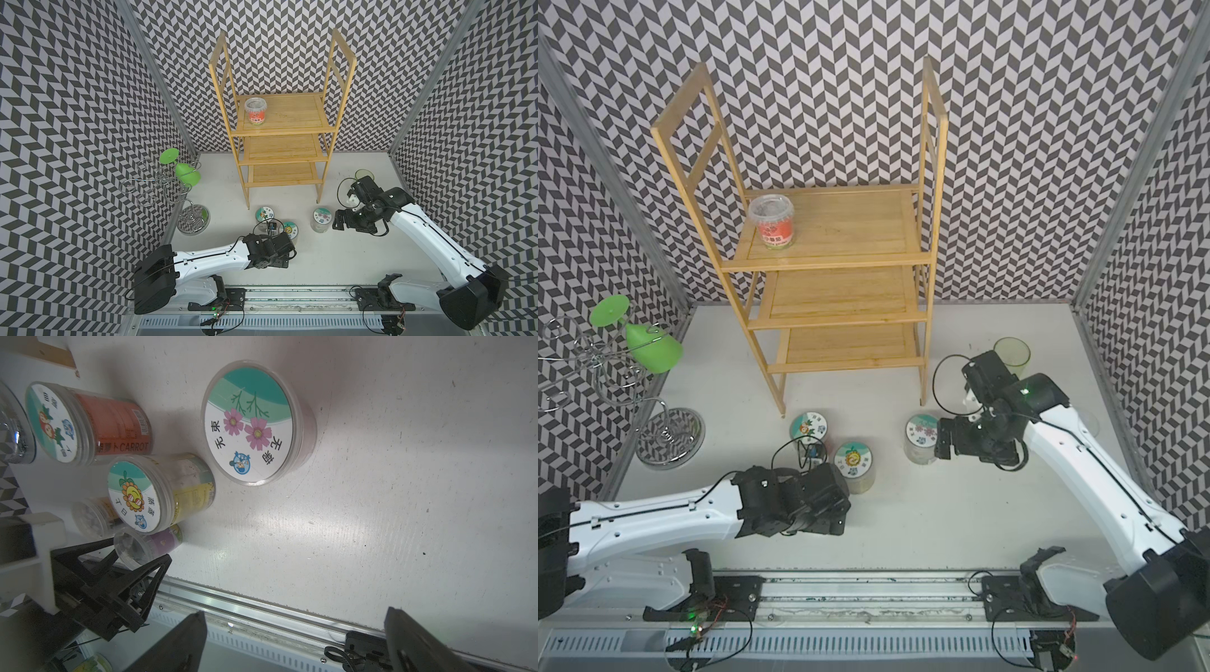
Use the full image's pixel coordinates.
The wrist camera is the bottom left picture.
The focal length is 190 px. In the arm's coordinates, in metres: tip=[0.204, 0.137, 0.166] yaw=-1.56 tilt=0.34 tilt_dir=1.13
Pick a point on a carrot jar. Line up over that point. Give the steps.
Carrot jar: pixel (116, 429)
Spot straight below the gripper: (322, 516)
Offset right in the image ≈ -0.251 m
Offset up in the image ≈ 0.095 m
Image right, in the arm's axes = (cos(yaw), sin(yaw)) = (cos(-1.56), sin(-1.56)) = (0.011, -1.000)
Image up, in the arm's axes = (-sin(yaw), cos(yaw)) = (1.000, 0.011)
Move = offset right × image right + offset up × image up = -0.251 × (0.011, -1.000) + 0.095 × (1.000, 0.011) = (0.092, 0.252) m
New position = tip + move = (0.204, 0.137) + (0.092, 0.252) = (0.296, 0.389) m
Length of the move = √(0.092² + 0.252²) = 0.268 m
Lined up already (within 0.02 m)? 0.268 ≥ 0.02, so no
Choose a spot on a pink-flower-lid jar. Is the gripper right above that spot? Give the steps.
Pink-flower-lid jar: pixel (250, 423)
Spot straight below the gripper: (322, 516)
Offset right in the image ≈ -0.050 m
Offset up in the image ≈ 0.093 m
Image right, in the arm's axes = (cos(yaw), sin(yaw)) = (cos(-1.56), sin(-1.56)) = (0.011, -1.000)
Image up, in the arm's axes = (-sin(yaw), cos(yaw)) = (1.000, 0.011)
Move = offset right × image right + offset up × image up = -0.050 × (0.011, -1.000) + 0.093 × (1.000, 0.011) = (0.092, 0.051) m
New position = tip + move = (0.204, 0.137) + (0.092, 0.051) = (0.296, 0.188) m
Length of the move = √(0.092² + 0.051²) = 0.105 m
Lined up (within 0.02 m)? 0.105 ≥ 0.02, so no
